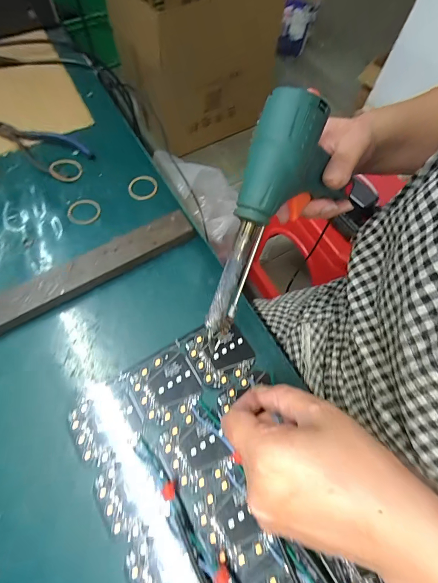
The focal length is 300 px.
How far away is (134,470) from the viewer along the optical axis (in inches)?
8.89

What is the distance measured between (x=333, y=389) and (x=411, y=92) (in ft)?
5.60

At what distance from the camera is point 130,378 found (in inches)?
9.95

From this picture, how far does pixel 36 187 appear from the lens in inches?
12.94

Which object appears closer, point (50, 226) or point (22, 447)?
point (22, 447)

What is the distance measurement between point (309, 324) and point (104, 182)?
0.960ft

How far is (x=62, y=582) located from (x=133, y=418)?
0.11 metres

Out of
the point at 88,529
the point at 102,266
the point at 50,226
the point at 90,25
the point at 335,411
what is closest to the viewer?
the point at 335,411

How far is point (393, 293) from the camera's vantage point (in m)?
0.22

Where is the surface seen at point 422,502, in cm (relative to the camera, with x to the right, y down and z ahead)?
(10.3, 10.7, 15.0)

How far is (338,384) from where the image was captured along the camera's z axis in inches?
11.64

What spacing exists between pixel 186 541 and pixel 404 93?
1.86m

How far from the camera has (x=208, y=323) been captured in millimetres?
224

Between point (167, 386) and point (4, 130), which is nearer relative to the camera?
point (167, 386)

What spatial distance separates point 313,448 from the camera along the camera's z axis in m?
0.16

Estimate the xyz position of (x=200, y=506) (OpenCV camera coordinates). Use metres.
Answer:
(-0.014, 0.157, 0.217)

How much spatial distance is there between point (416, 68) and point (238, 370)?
1741 mm

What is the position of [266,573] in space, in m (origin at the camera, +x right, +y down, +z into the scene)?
(0.033, 0.194, 0.204)

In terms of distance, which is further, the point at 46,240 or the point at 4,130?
the point at 4,130

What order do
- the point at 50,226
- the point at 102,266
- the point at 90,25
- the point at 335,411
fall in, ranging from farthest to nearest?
the point at 90,25, the point at 50,226, the point at 102,266, the point at 335,411

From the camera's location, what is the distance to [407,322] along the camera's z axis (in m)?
0.20

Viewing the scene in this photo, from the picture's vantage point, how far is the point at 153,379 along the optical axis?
0.25 m
